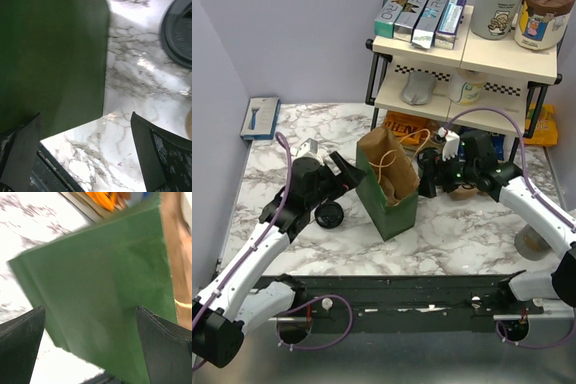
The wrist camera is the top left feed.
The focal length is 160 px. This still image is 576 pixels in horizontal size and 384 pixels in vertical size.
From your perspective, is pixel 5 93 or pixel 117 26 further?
pixel 117 26

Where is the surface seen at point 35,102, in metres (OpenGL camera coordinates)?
(-0.055, -0.006, -0.142)

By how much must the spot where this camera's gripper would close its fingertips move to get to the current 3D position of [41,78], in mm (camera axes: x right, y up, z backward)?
(-41, 36, 3)

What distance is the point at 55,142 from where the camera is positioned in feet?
1.220

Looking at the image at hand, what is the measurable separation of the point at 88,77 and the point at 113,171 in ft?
0.667

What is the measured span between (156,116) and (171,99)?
38mm

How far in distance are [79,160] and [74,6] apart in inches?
11.78

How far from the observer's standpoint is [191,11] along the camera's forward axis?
6.18 inches

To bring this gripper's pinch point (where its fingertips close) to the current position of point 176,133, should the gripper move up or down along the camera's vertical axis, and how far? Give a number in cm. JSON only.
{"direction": "down", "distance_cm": 4.4}

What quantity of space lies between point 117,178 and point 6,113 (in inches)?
10.80

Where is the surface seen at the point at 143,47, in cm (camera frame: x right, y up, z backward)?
(8.6, 8.8, -28.7)

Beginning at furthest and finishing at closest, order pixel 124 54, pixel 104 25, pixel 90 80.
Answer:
pixel 124 54, pixel 104 25, pixel 90 80

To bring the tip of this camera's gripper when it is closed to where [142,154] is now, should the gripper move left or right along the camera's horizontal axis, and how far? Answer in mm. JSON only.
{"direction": "right", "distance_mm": 44}

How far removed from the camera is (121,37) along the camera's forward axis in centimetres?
30.2

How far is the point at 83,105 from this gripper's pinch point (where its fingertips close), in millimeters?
88

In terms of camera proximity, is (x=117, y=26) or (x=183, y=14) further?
(x=117, y=26)

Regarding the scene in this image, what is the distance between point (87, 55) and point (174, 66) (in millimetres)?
153

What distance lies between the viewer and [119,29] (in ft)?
0.996

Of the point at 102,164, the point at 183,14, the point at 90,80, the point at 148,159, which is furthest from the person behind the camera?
the point at 102,164

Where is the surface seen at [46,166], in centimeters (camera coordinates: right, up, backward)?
(-12.4, -17.5, -38.4)

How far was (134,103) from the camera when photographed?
0.297 metres

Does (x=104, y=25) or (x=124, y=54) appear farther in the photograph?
(x=124, y=54)

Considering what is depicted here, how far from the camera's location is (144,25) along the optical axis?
0.936 feet

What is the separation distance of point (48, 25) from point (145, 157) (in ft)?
0.455

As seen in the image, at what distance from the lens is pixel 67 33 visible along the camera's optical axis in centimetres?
17.3

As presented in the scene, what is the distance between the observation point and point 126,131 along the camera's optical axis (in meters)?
0.305

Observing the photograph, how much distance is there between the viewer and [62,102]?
18.4cm
